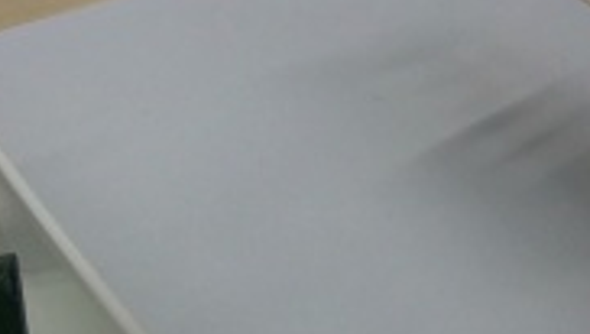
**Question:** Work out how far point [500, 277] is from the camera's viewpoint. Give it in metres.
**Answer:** approximately 0.278 m

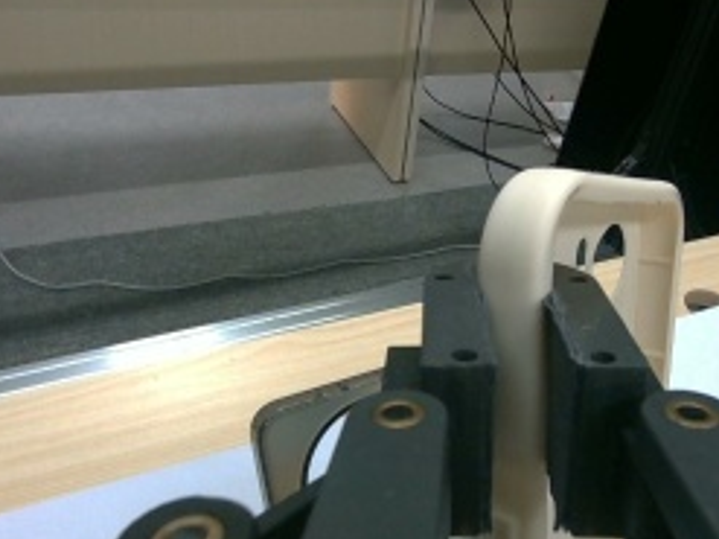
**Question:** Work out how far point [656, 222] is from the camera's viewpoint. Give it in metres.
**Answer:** approximately 0.158 m

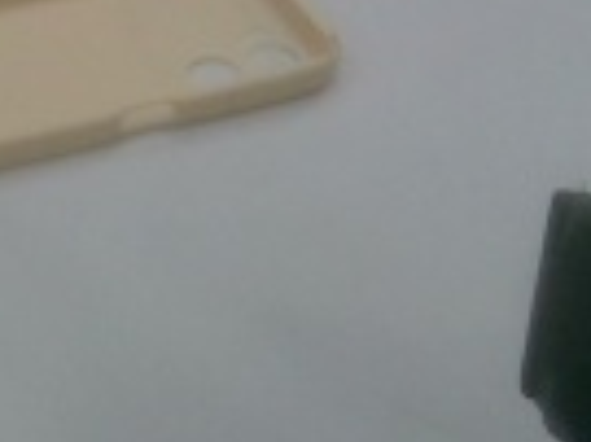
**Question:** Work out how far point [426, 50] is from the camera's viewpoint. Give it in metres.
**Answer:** approximately 0.327 m

